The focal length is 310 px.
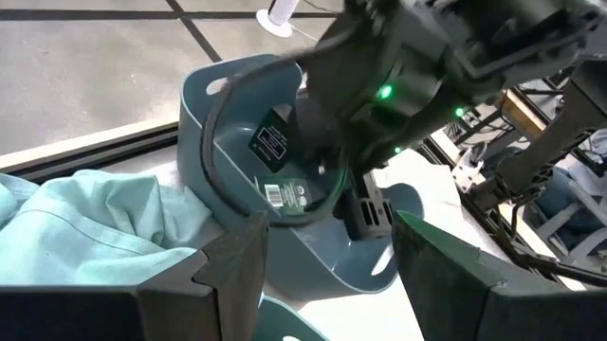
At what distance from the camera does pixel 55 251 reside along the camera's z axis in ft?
0.708

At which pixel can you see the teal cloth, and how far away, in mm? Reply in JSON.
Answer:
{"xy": [85, 218], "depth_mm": 251}

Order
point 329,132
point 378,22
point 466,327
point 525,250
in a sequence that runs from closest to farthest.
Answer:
point 466,327 → point 378,22 → point 329,132 → point 525,250

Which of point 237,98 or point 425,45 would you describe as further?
point 237,98

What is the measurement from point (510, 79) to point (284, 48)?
2250 millimetres

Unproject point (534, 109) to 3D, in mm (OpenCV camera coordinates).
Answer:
(1063, -296, 1412)

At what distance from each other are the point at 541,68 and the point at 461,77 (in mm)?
45

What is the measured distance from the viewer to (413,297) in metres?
0.089

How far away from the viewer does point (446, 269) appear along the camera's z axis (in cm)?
7.2

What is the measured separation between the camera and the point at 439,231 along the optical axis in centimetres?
8.6

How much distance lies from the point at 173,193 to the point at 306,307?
195 millimetres

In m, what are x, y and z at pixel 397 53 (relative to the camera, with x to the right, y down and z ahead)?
(0.052, -0.067, 0.171)

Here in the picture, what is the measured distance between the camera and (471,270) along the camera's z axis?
0.211 ft

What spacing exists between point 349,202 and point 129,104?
1393 mm

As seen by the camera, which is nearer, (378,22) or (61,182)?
(378,22)

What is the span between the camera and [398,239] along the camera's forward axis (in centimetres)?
9.9

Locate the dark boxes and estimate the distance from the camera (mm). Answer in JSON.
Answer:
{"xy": [278, 143], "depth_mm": 406}

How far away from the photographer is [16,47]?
124.1 cm

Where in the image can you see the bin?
[205,104]

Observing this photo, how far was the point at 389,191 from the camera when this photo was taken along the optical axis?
40.2 centimetres
